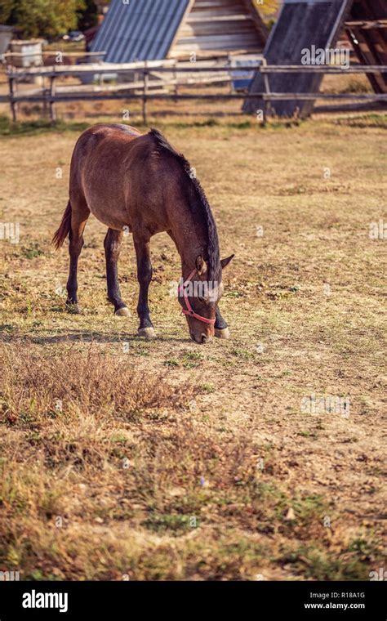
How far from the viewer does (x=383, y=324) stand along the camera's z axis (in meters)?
8.97

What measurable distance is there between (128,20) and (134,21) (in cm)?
59

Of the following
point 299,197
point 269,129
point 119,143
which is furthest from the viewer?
point 269,129

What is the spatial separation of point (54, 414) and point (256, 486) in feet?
6.16

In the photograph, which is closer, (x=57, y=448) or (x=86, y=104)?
(x=57, y=448)

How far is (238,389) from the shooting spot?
23.6ft

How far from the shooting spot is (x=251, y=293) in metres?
10.1

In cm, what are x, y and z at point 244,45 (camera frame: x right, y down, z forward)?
(215, -1116, 3478)

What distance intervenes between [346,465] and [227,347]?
8.70 feet

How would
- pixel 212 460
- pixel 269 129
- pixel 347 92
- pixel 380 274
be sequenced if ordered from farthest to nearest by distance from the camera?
pixel 347 92 > pixel 269 129 > pixel 380 274 > pixel 212 460

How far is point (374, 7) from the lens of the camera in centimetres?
2483

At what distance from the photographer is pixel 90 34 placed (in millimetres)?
54625

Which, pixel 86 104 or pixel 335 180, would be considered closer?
pixel 335 180

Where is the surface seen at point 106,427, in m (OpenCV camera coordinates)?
(-0.66, 0.89, 6.29)

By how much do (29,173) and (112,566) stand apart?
14.6m

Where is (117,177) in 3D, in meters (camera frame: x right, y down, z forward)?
(-0.79, -1.38, 8.59)

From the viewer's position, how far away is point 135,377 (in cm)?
684

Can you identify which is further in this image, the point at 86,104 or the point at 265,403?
the point at 86,104

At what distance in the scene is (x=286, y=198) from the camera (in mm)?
15352

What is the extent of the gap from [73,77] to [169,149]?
35288mm

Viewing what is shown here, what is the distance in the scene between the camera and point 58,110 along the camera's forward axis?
2806 cm

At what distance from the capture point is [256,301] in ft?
32.2

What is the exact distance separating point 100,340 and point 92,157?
2.17 metres
